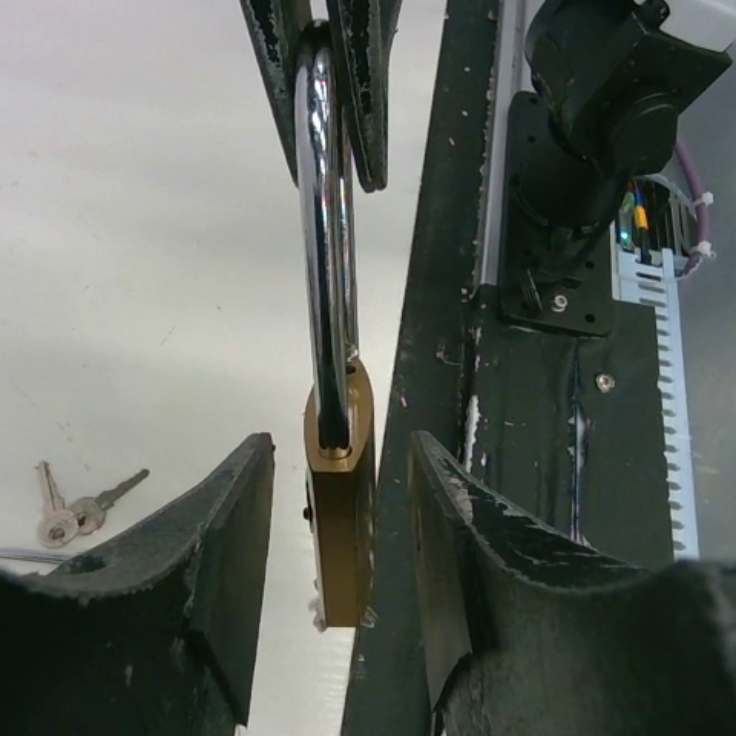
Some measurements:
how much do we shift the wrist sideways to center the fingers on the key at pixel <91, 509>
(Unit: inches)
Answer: Left: 4.9 in
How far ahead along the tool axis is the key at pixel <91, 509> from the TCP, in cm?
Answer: Roughly 5.3 cm
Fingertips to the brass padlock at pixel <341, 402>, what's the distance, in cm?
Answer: Roughly 3.2 cm
